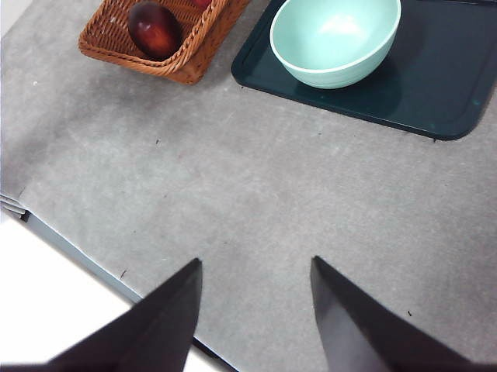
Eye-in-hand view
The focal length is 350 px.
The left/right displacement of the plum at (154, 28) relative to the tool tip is 12.0 cm to the left.
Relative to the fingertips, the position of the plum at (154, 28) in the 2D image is higher.
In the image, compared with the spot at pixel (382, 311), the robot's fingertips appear higher.
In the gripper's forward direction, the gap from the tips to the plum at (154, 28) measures 35.8 cm.
